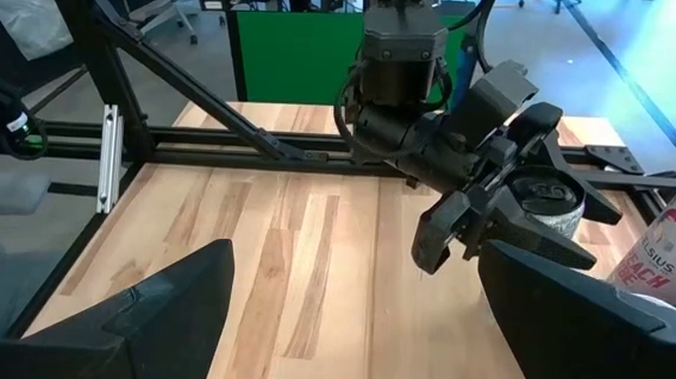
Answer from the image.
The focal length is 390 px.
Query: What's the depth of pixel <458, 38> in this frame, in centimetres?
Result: 144.9 centimetres.
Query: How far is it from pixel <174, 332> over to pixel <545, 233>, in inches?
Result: 9.8 inches.
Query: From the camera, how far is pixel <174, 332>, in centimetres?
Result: 7.2 centimetres.
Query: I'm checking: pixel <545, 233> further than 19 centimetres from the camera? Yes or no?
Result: Yes.
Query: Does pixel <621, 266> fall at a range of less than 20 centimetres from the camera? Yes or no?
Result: No.
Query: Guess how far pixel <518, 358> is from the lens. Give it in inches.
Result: 3.6 inches.
